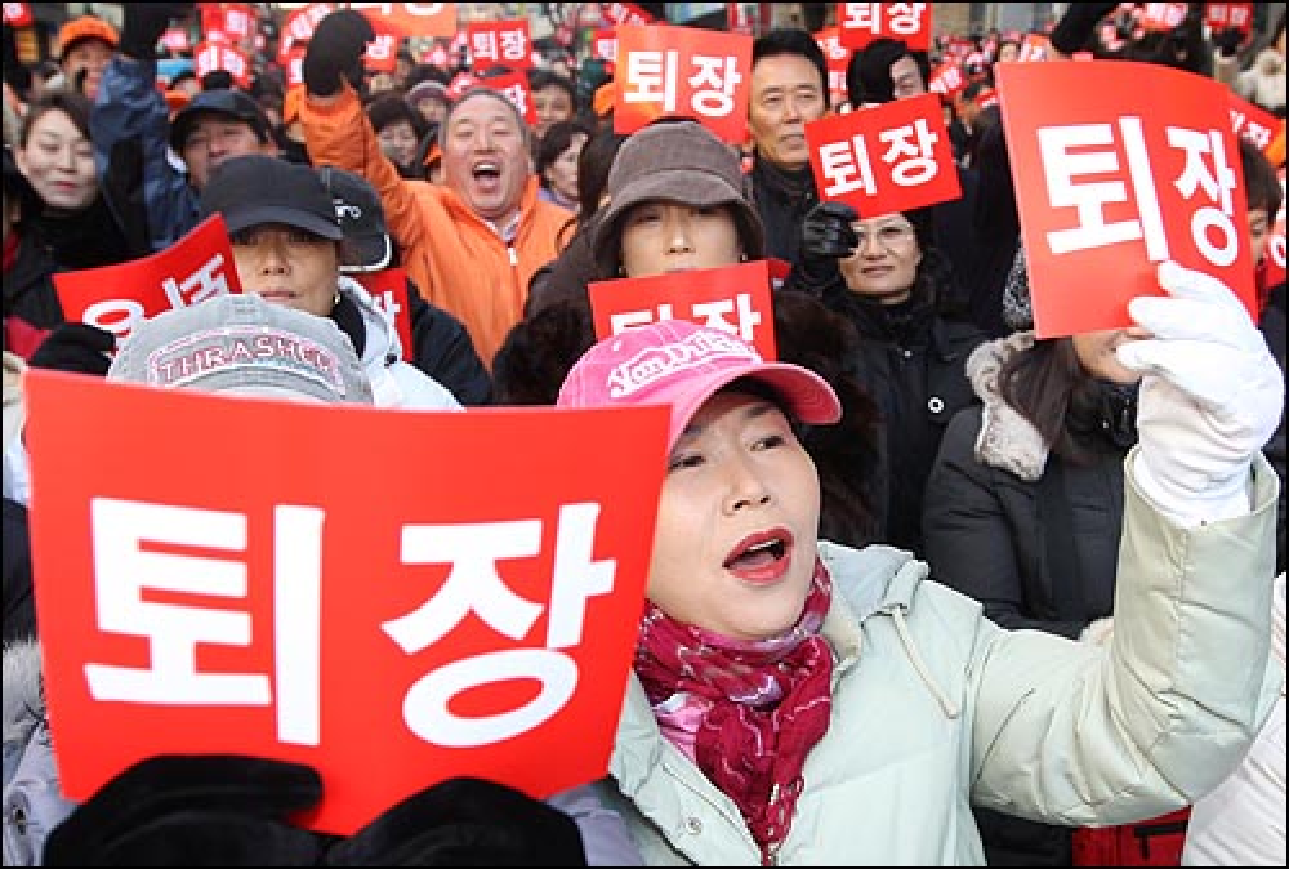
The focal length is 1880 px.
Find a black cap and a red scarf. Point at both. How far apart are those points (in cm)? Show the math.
Black cap: pixel (269, 197), depth ≈ 259.6 cm
Red scarf: pixel (748, 705), depth ≈ 161.5 cm
Difference across the image ≈ 82.8 cm
Depth difference = 259.6 - 161.5 = 98.1 cm
Straight-line distance = sqrt(difference across the image^2 + depth difference^2) = sqrt(82.8^2 + 98.1^2) = 128.4 cm
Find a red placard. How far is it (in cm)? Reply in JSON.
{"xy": [336, 584], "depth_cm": 132.3}
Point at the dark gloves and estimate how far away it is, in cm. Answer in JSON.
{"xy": [194, 816], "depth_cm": 130.2}
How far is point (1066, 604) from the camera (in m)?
2.235
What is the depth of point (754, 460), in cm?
168.1
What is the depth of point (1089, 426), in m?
2.266
